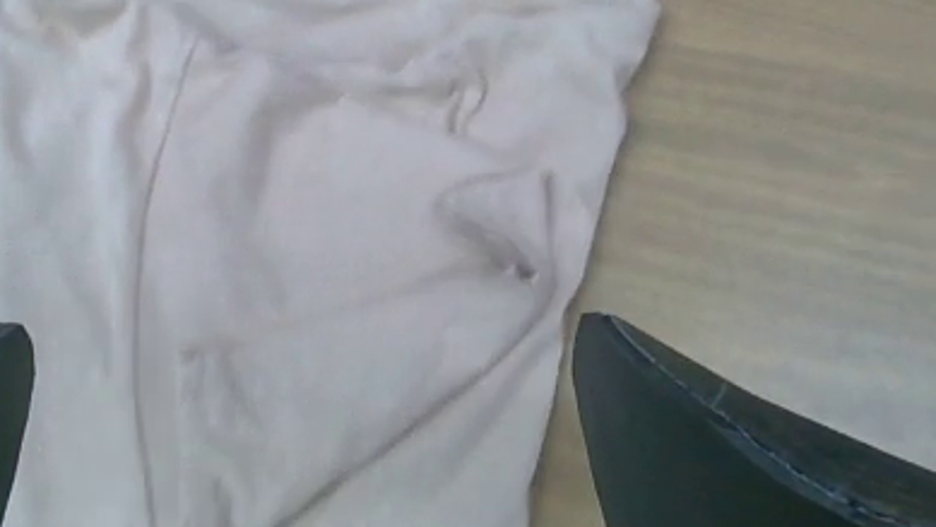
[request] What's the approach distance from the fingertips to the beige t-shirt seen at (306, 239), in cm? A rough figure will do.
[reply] 13 cm
